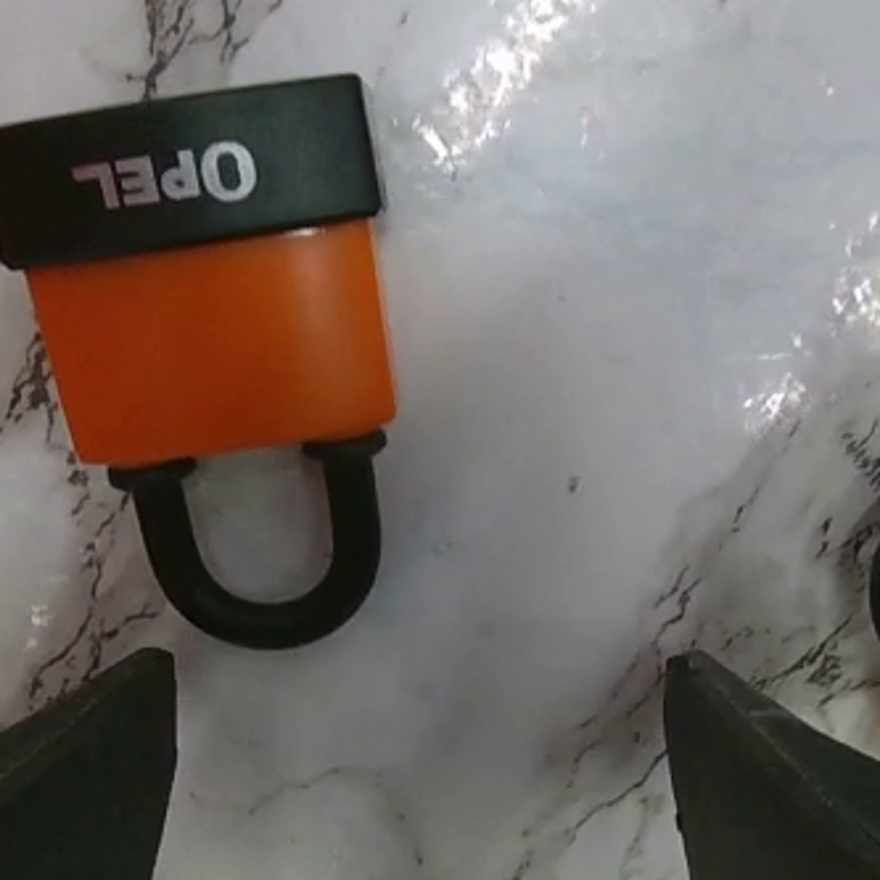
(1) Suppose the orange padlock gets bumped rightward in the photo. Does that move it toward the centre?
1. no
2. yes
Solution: 2
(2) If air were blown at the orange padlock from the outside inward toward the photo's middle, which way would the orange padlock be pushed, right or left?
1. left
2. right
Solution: 2
